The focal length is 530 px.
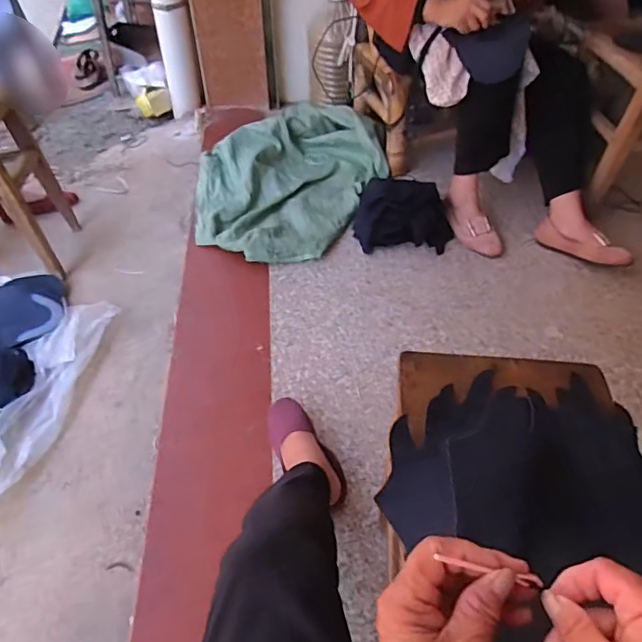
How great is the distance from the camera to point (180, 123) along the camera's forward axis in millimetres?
1828

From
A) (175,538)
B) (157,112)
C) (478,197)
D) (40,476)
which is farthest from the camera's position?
(157,112)

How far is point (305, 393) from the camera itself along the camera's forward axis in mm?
1068

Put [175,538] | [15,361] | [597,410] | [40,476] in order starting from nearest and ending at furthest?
[597,410]
[175,538]
[40,476]
[15,361]

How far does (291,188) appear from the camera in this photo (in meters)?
1.506

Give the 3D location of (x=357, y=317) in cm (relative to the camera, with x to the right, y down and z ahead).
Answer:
(8.4, -0.8, 120.2)

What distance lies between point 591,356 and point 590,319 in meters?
0.087

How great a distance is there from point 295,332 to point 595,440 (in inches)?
29.05

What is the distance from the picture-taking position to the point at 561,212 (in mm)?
1323

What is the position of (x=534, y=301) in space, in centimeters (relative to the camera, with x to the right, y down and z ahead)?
(49.9, -4.6, 123.3)

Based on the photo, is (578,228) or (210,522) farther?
(578,228)

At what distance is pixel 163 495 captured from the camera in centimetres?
91.3

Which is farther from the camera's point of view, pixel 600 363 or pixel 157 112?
pixel 157 112

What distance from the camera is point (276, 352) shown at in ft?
3.729

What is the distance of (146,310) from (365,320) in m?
0.513

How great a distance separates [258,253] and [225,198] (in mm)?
268

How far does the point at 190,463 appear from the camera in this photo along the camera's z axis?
0.958 metres

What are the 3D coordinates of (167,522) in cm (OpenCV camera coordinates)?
(-25.7, 33.7, 88.2)

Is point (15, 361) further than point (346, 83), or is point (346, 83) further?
point (346, 83)

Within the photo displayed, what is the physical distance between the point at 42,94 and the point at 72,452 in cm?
159.3

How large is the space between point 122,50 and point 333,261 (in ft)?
4.342

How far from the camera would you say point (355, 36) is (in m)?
1.527

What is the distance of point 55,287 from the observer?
1.305m
